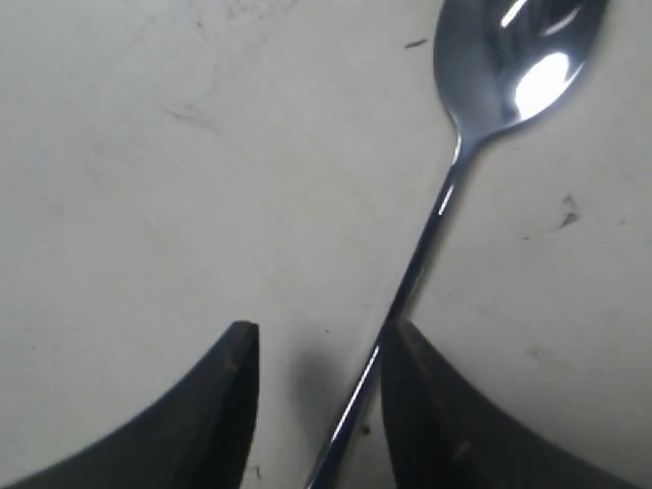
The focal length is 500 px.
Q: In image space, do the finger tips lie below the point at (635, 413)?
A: no
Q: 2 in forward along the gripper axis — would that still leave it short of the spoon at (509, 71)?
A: no
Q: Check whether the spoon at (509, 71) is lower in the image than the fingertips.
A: no
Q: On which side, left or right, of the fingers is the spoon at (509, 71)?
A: right
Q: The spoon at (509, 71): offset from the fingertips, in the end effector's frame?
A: right by 1.7 in, up by 2.5 in and forward by 0.8 in
